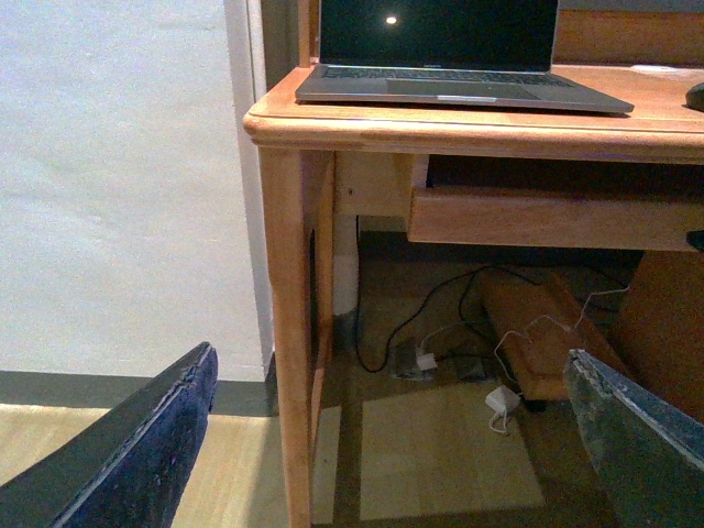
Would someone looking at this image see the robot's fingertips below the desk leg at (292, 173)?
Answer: Yes.
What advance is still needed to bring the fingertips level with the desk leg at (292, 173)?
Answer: 29.0 cm.
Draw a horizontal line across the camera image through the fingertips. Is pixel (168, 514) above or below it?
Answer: Below.
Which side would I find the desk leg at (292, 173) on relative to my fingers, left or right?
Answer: Left.
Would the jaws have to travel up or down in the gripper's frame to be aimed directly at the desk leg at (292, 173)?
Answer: Down.
